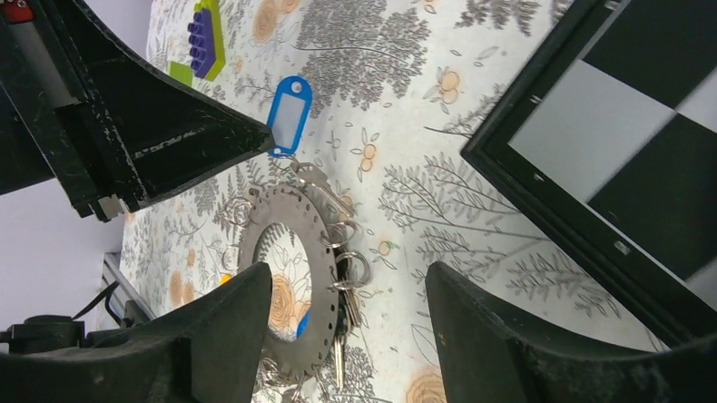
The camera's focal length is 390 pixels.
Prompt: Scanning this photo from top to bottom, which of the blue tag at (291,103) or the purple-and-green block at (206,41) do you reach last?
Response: The blue tag

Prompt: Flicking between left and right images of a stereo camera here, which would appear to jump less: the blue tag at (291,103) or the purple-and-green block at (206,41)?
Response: The purple-and-green block

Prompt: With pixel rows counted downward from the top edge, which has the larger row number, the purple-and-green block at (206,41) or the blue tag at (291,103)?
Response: The blue tag

